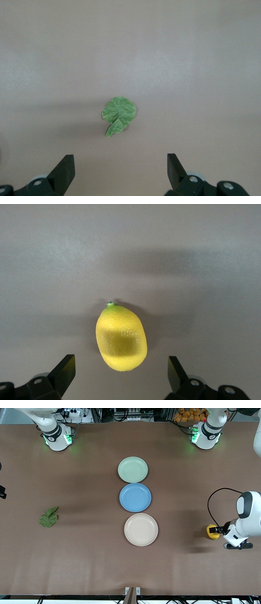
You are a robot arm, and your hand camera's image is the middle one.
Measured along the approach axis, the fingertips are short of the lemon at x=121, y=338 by 0.022 m.
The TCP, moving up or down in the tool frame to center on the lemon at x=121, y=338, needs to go 0.020 m up.
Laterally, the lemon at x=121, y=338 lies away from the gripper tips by 0.002 m to the left.
